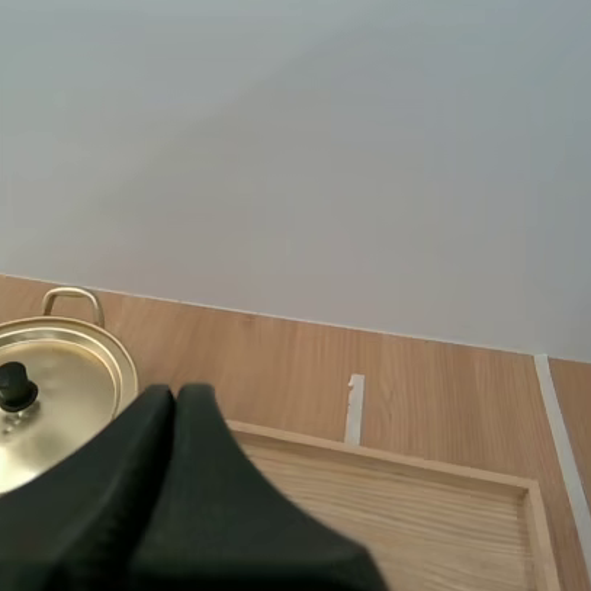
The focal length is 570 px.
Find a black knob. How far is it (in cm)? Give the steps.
Position in the image: (16, 389)
Endpoints: (2, 365), (24, 409)
Apparent span = √((24 - 2)² + (409 - 365)²) = 49 px
True span ≈ 3.4 cm
Depth = focal length × true span / apparent span = 570 × 3.4 / 49 = 39.6 cm
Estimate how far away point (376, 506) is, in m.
0.397
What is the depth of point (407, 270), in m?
0.499
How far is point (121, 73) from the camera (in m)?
0.447
